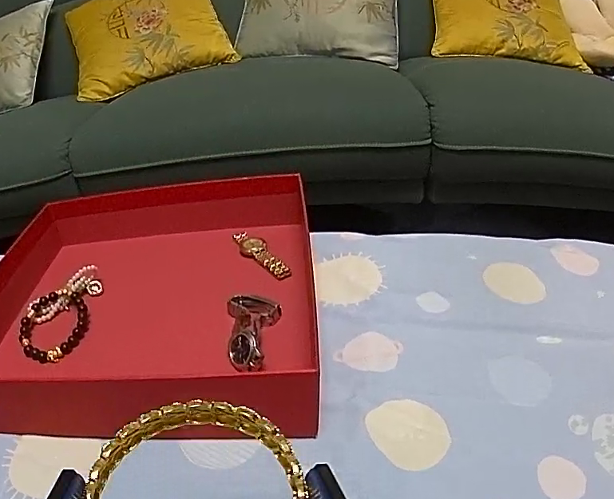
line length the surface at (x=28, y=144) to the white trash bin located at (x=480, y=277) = not in frame
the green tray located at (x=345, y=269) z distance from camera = no green tray visible
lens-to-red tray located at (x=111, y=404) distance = 23 cm
